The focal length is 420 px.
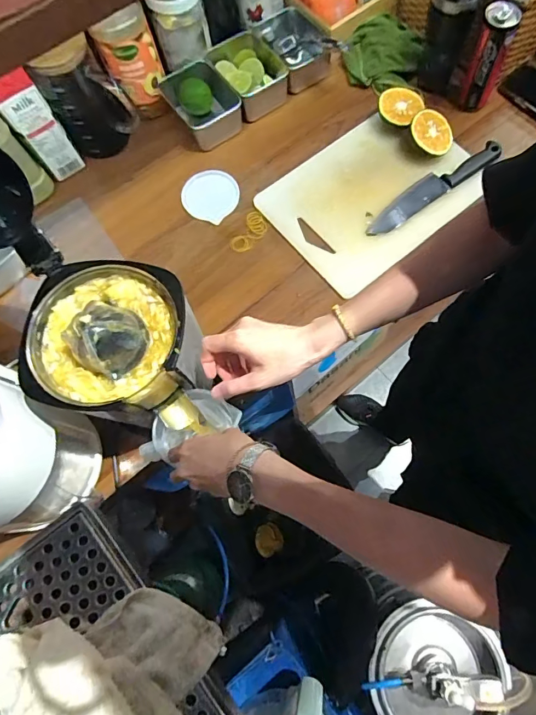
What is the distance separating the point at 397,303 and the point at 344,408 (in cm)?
104.2

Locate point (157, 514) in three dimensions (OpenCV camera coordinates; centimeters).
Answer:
(-32.2, 47.4, 126.0)

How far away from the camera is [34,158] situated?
0.738 metres

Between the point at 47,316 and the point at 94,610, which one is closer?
the point at 94,610

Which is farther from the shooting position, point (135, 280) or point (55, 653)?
point (135, 280)

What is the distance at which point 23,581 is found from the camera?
348 mm

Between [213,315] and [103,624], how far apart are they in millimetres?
454

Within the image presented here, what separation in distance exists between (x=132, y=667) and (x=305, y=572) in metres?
0.717

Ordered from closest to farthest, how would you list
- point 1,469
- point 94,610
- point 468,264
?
1. point 94,610
2. point 468,264
3. point 1,469

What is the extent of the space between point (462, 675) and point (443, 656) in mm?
43

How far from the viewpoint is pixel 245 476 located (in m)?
0.372

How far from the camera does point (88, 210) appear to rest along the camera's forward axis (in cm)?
76.8

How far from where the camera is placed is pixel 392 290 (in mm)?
412

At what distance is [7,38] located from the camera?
1.434ft

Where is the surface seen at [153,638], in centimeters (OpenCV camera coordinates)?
(-8.7, 21.7, 32.0)

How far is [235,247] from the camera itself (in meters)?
0.720

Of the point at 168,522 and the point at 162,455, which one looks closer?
the point at 162,455

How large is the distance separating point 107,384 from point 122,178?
1.617 ft

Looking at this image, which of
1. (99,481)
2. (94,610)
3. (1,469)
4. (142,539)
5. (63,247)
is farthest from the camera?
(142,539)

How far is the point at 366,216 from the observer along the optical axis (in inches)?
27.63

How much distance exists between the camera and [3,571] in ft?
1.154

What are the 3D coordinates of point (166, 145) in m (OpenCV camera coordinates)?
(-0.184, -0.394, 0.817)

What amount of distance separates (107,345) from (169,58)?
649 millimetres
